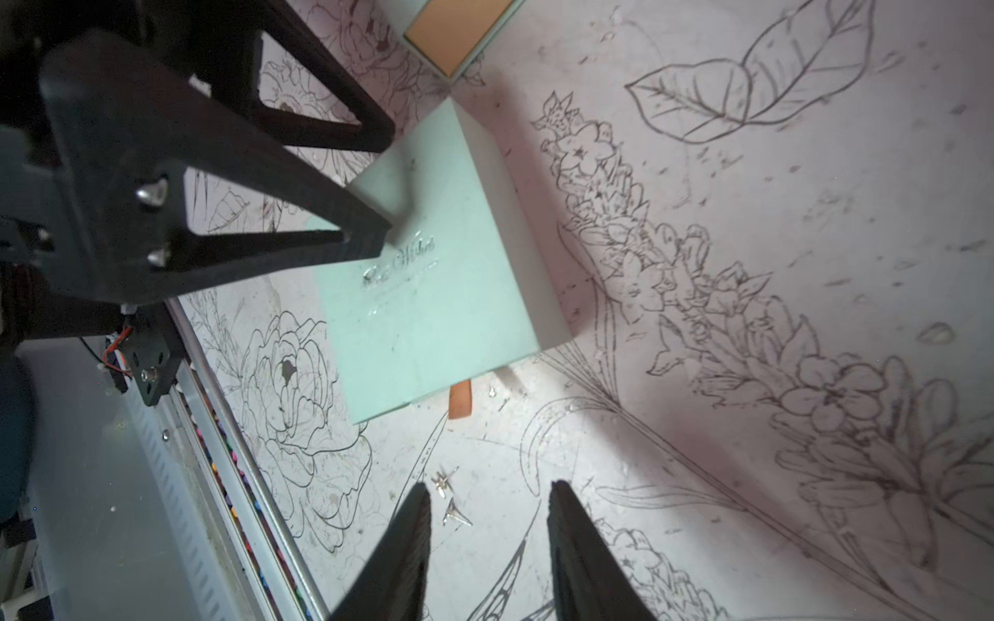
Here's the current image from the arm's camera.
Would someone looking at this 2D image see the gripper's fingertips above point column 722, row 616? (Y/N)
Y
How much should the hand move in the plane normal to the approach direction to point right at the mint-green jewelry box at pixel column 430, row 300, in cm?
2.2 centimetres to the left, then 3.1 centimetres up
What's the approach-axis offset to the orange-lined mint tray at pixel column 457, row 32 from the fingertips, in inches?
4.5 inches
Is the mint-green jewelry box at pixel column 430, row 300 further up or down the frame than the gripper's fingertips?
up
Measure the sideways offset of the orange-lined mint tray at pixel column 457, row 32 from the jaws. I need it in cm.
1.4 centimetres to the left
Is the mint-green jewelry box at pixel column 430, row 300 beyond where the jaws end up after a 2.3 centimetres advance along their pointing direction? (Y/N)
Y
